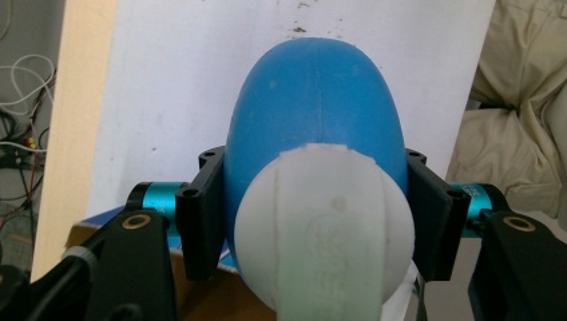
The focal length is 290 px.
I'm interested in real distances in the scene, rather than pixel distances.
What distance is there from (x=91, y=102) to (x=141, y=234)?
47.0cm

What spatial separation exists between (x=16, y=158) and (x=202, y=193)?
1.540m

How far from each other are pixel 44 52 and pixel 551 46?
5.041 feet

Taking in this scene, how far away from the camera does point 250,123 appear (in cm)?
8.3

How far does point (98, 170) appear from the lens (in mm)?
440

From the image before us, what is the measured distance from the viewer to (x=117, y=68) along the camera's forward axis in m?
0.421

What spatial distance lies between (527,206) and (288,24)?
0.508 m

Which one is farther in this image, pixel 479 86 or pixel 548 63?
pixel 479 86

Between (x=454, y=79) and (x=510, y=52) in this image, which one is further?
(x=510, y=52)

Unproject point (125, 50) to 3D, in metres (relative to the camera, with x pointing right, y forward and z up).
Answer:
(-0.230, 0.417, 0.160)

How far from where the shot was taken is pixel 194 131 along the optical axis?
0.419 metres

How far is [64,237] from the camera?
0.473m

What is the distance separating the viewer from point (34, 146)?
3.835ft

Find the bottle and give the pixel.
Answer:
(314, 114)

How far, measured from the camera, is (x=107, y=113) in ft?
1.409

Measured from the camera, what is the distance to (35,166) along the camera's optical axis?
3.861 ft

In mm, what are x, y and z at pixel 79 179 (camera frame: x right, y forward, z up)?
(-325, 459, -31)

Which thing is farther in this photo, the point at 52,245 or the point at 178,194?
the point at 52,245
